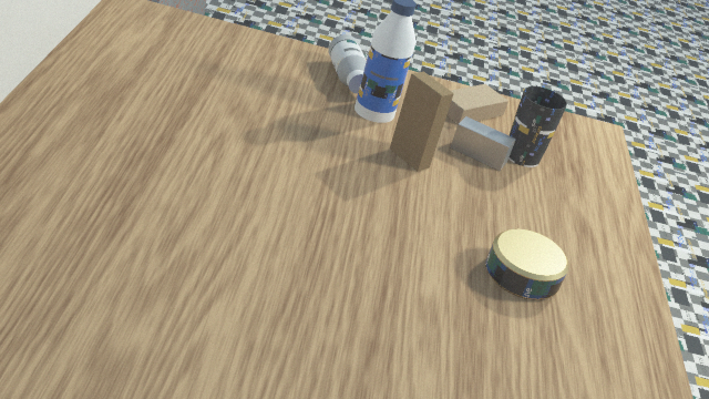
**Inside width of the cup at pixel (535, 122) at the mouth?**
2.2 in

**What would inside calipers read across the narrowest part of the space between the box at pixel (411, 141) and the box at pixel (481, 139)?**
2.5 in

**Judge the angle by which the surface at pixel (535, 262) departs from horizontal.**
0°

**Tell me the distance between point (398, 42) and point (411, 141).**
5.0 in

